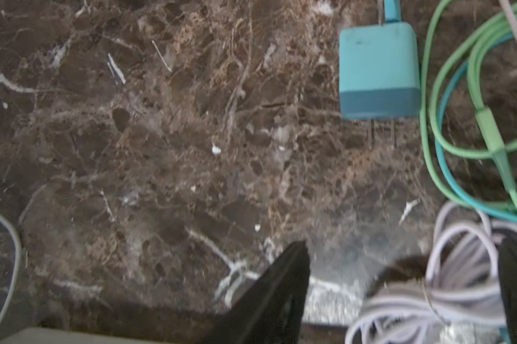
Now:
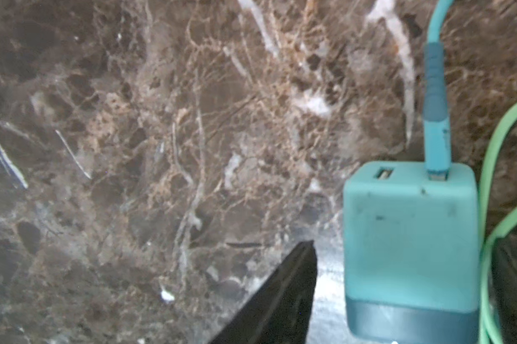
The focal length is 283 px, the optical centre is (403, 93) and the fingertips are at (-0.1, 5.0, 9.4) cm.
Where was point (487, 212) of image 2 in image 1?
[427, 65]
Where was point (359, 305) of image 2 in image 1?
[348, 95]
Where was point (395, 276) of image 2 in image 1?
[368, 74]
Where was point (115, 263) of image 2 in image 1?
[181, 131]
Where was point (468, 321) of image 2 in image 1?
[414, 94]
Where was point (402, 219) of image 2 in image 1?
[371, 41]
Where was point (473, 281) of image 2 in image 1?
[412, 70]
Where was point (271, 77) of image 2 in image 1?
out of view
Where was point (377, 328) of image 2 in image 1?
[360, 108]
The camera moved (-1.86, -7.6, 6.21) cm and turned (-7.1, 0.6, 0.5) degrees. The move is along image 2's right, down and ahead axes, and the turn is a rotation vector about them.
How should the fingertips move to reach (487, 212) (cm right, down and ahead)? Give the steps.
In image 1: (427, 65)
Lens distortion: small
Without the rotation = (427, 65) rotated by (7.1, -0.6, -0.5) degrees = (424, 29)
Parallax in y = 29 - 212 = -183 px
Pixels from centre = 29 - 93 = -64 px
Depth = (focal length * move down - pixels from centre * move ahead) / parallax = (283 * (-7.6) - (-64) * 6.21) / (-183) = (-2150.8 - (-397.44)) / (-183) = -1753.36 / (-183) = 9.6 cm
Right of the camera: about 2.9 cm
Down from the camera: about 3.8 cm
Offset = (right, down, depth) - fingertips = (2.9, 3.8, 9.6) - (-0.1, 5.0, 9.4) = (3.0, -1.2, 0.2) cm
Would closing now pinch that exact spot? maybe
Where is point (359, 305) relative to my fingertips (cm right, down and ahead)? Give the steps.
In image 1: (348, 95)
Lens distortion: small
Without the rotation = (348, 95) rotated by (7.1, -0.6, -0.5) degrees = (344, 60)
Parallax in y = 60 - 305 = -245 px
Pixels from centre = 60 - 93 = -33 px
Depth = (focal length * move down - pixels from centre * move ahead) / parallax = (283 * (-7.6) - (-33) * 6.21) / (-245) = (-2150.8 - (-204.93)) / (-245) = -1945.87 / (-245) = 7.9 cm
Right of the camera: about -1.2 cm
Down from the camera: about 5.6 cm
Offset = (right, down, depth) - fingertips = (-1.2, 5.6, 7.9) - (-0.1, 5.0, 9.4) = (-1.1, 0.6, -1.5) cm
Would closing now pinch that exact spot? yes
